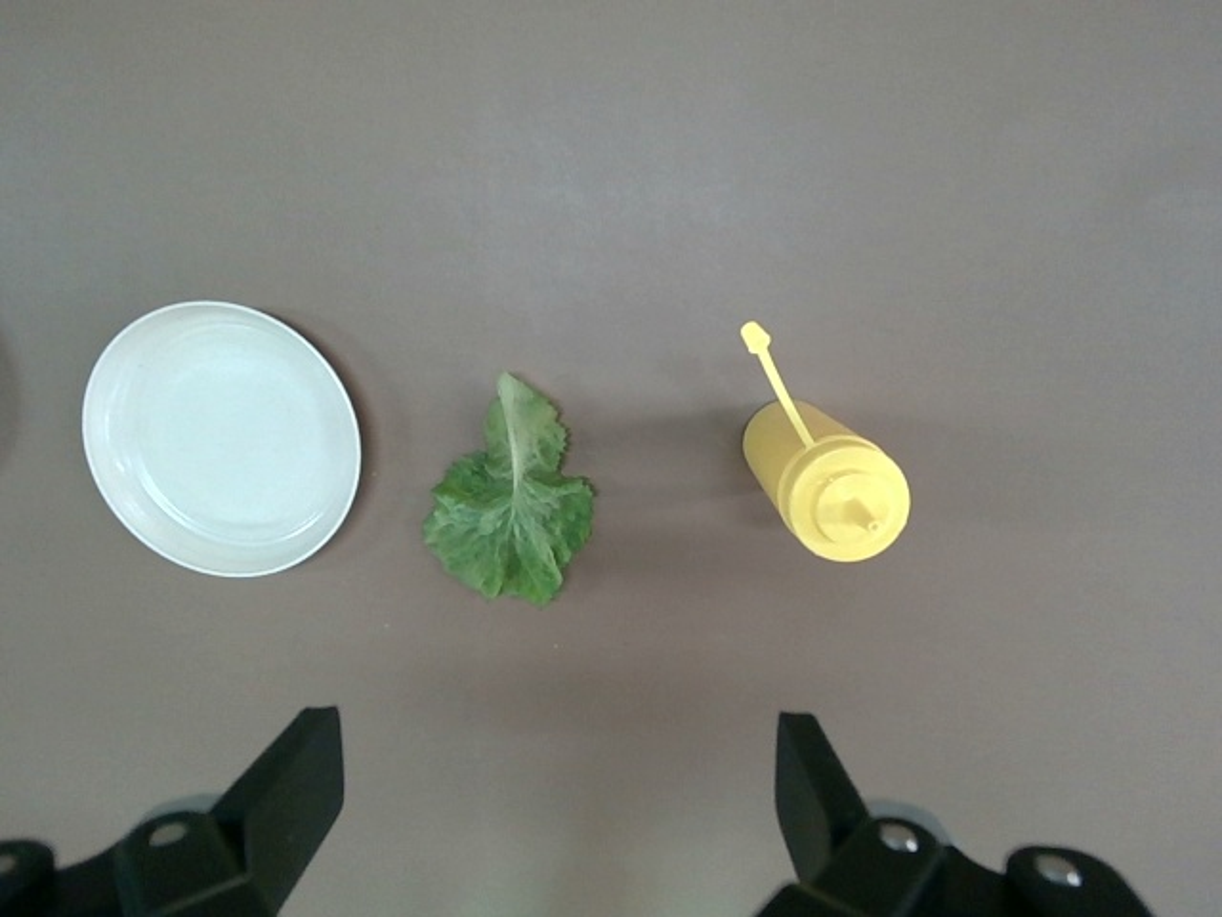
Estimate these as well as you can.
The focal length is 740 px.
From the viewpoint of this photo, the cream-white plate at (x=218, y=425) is 0.537 meters away.
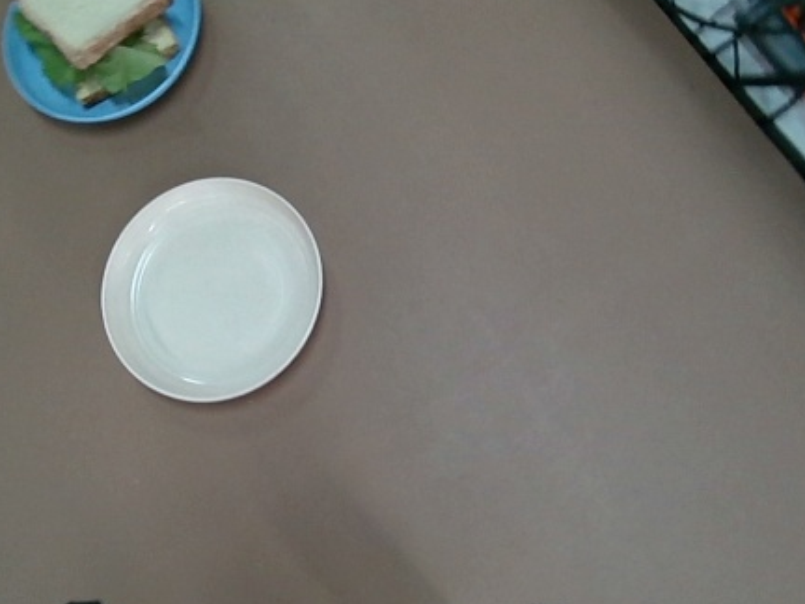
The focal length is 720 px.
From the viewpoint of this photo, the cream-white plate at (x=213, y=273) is 0.641 meters away.
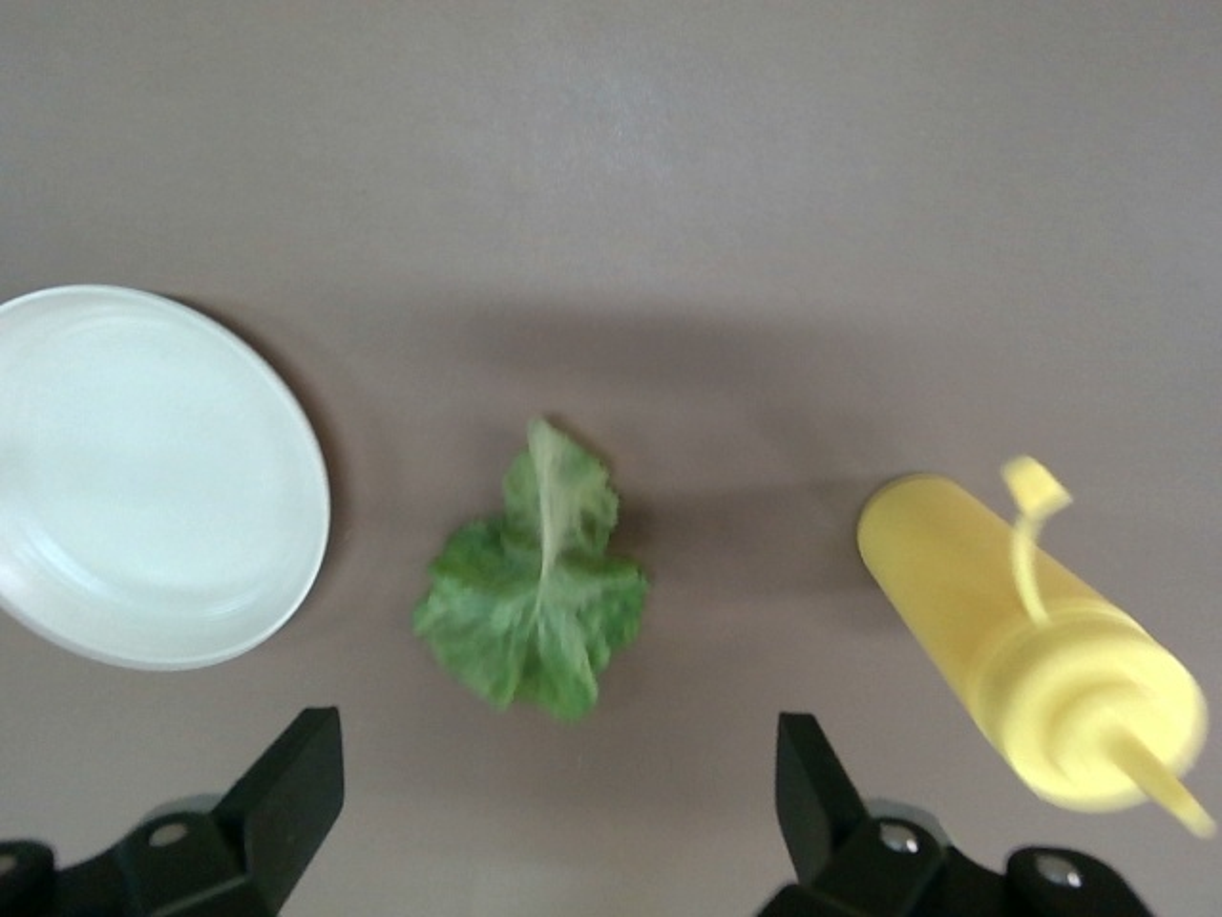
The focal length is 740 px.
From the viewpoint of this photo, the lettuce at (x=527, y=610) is 0.386 meters away.
